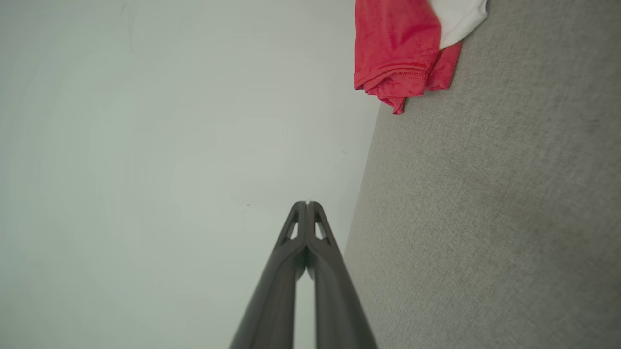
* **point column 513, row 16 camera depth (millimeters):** 131
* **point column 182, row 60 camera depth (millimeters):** 369
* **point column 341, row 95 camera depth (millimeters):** 369
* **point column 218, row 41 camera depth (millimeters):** 356
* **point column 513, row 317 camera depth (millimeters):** 127
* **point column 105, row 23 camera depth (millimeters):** 383
